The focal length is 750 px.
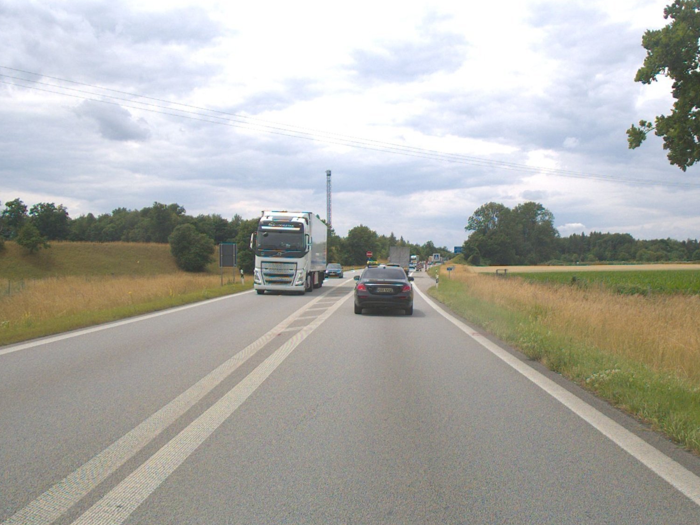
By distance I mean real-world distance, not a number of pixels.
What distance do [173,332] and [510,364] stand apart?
26.2ft

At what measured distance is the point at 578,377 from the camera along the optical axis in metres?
10.1

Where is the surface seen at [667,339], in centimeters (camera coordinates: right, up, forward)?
(573, -132, 1329)

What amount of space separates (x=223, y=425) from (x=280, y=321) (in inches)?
485

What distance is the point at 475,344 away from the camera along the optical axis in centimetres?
1434

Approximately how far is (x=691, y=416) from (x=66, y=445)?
5502mm

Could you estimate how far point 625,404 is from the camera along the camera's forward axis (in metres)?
8.17

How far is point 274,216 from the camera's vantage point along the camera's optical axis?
3885cm

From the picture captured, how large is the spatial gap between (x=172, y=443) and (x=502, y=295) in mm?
27809

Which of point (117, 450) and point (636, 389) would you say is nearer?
point (117, 450)

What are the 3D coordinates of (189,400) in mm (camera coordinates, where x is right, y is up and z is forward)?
(-1752, -1440, 8357)

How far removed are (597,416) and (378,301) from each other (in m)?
14.4

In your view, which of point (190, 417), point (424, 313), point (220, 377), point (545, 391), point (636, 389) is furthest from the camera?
point (424, 313)

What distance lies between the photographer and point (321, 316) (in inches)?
839

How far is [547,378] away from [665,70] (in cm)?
409

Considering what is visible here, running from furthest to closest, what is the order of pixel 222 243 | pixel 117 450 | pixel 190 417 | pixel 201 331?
pixel 222 243, pixel 201 331, pixel 190 417, pixel 117 450

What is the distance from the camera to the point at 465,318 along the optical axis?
21.3 meters

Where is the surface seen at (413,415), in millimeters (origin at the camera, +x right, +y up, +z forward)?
(636, -1455, 7474)

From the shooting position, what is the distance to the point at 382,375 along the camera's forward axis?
1011cm

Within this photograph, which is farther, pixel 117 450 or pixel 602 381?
pixel 602 381

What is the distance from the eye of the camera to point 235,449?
6.27 metres

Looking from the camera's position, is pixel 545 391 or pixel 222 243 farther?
pixel 222 243

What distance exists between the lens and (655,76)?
9.21m
